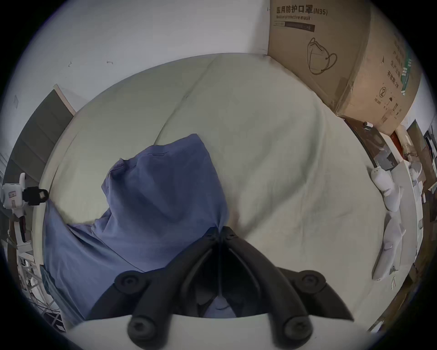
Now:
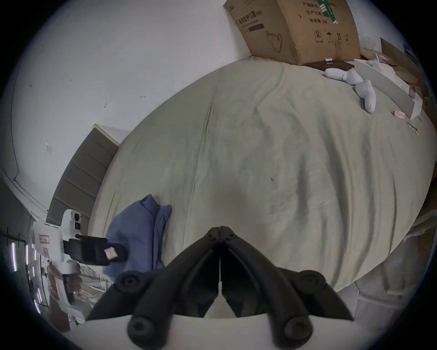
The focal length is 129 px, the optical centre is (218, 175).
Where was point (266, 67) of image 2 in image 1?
[289, 89]
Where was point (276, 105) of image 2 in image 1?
[276, 257]
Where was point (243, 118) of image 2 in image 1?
hidden
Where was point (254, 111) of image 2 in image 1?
hidden
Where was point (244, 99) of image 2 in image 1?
[220, 180]
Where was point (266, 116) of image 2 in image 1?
hidden
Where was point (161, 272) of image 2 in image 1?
on the gripper
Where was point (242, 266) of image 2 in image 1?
on the gripper
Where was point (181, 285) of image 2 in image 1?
on the gripper
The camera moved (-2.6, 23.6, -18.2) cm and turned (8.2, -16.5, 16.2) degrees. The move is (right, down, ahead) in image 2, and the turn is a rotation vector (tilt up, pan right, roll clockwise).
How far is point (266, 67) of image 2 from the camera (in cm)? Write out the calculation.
Match in image 1: (289, 89)
Lens distortion: too large to triangulate
Estimated depth ≈ 41.2 cm
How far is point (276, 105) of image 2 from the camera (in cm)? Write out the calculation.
Match in image 1: (276, 257)
Lens distortion: too large to triangulate
Estimated depth ≈ 25.4 cm
